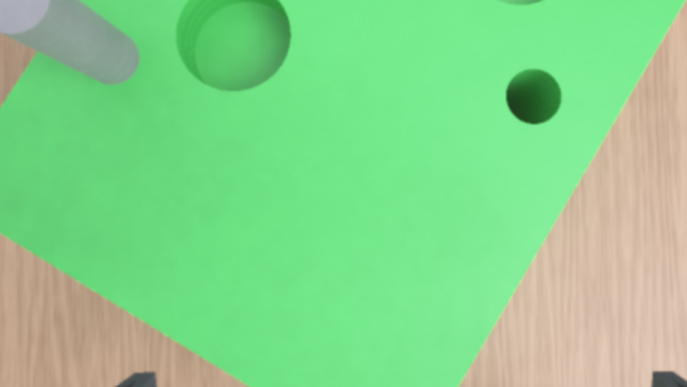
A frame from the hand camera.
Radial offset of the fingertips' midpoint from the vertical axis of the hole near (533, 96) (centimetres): 7.5 centimeters
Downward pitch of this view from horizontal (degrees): 86°
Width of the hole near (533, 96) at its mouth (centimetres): 1.5 centimeters
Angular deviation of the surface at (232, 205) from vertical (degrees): 90°
